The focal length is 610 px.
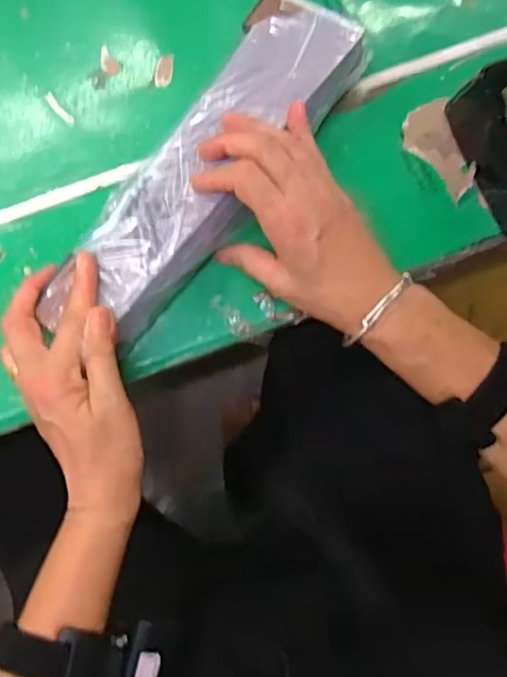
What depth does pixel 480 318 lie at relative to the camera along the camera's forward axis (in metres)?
0.881

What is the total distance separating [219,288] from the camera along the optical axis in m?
0.458

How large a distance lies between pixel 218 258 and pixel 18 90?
0.718ft

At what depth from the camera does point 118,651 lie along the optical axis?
385 millimetres

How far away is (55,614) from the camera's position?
358 millimetres

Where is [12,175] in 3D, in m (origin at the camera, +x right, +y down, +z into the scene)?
(-0.192, -0.129, 0.466)

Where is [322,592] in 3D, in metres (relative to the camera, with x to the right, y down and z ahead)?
(0.047, 0.176, 0.462)

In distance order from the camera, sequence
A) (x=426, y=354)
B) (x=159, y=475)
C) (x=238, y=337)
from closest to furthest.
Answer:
(x=426, y=354) → (x=238, y=337) → (x=159, y=475)

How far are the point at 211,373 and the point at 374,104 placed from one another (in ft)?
2.211

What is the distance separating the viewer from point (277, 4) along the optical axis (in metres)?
0.445

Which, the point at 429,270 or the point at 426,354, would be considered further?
the point at 429,270

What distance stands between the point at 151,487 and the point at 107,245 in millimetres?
701

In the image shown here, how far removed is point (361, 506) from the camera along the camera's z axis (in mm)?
481

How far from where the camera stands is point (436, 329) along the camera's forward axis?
0.392 m

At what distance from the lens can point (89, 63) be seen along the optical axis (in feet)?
1.554

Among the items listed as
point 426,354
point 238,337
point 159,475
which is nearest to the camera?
point 426,354

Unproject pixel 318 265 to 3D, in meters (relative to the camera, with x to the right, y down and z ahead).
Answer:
(0.041, -0.048, 0.391)

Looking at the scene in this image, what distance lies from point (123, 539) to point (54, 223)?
237mm

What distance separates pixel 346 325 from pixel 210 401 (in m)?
0.684

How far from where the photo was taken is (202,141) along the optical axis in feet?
1.381

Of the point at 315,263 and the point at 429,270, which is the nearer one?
the point at 315,263

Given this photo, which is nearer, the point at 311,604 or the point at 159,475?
the point at 311,604

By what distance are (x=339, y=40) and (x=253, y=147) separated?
0.381 ft
